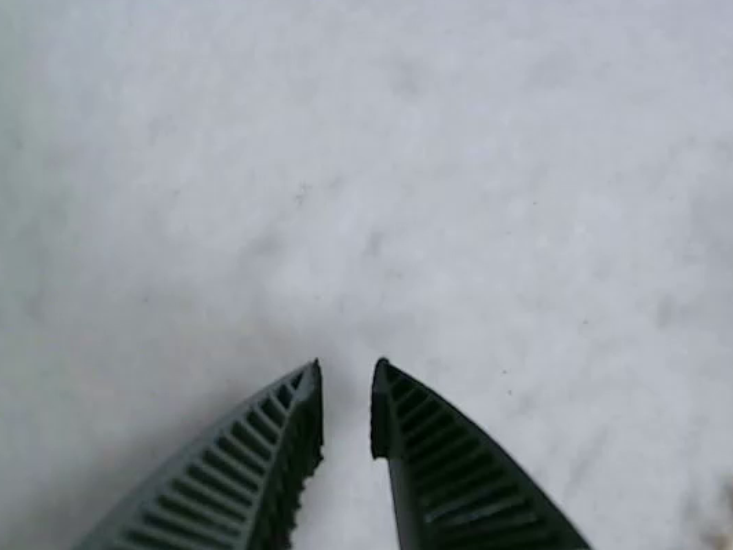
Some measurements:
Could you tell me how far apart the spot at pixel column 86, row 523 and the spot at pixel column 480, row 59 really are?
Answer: Close to 143 mm.
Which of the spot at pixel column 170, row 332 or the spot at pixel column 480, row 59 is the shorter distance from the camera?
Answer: The spot at pixel column 170, row 332 is closest.
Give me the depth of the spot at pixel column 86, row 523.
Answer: That's 124 mm.
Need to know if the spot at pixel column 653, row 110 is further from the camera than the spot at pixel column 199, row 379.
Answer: yes
